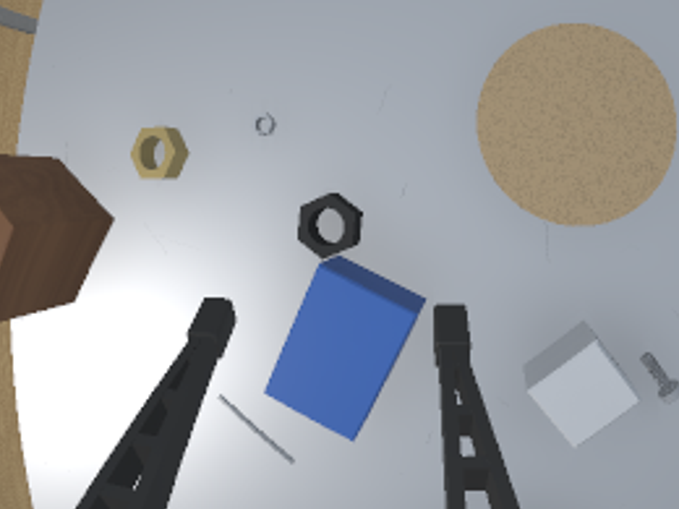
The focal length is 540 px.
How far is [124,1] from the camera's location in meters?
0.27

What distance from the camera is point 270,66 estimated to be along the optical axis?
249 millimetres

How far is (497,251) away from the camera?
9.03 inches

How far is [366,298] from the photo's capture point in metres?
0.22

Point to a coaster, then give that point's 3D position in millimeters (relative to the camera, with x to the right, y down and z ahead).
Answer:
[575,123], at (101, -55, 209)

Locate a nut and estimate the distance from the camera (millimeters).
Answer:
(314, 233), 245 millimeters

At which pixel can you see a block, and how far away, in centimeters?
[343, 345], 22.2 centimeters

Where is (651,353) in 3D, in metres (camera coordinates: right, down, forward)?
(0.138, 0.048, 0.209)

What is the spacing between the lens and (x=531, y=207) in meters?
0.22

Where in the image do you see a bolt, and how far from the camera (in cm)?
(662, 379), 20.7 cm

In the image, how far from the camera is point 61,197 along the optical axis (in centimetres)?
26.2

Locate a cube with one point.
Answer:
[578, 385]

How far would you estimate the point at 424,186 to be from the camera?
0.770 ft

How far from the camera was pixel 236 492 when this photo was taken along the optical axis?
28.6 centimetres

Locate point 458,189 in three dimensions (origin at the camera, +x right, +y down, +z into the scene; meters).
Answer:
(0.052, -0.029, 0.231)
